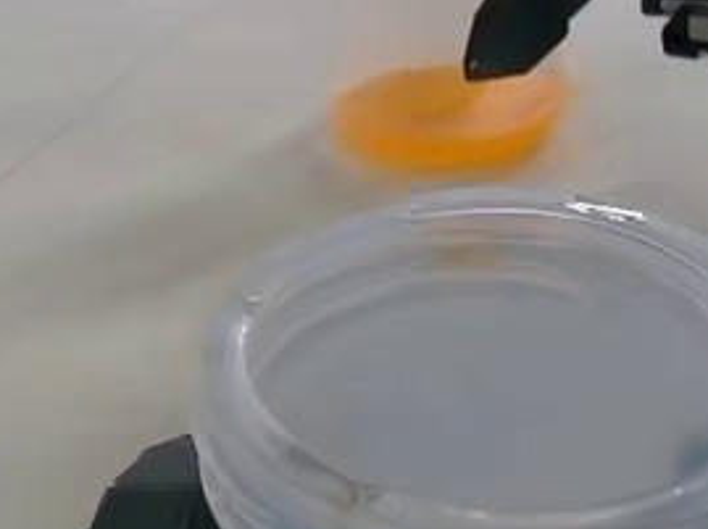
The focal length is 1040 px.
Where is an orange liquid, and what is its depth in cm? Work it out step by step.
Location: (372, 117)
Edges: (332, 118), (556, 118)
Size in the image = 556 - 332 = 224 px
Actual size: about 8.7 cm
Distance = focal length * actual size / size in the image = 1040 * 8.7 / 224 = 40.4 cm
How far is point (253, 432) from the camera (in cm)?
7.2
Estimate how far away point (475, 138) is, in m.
0.381
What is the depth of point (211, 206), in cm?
40.0
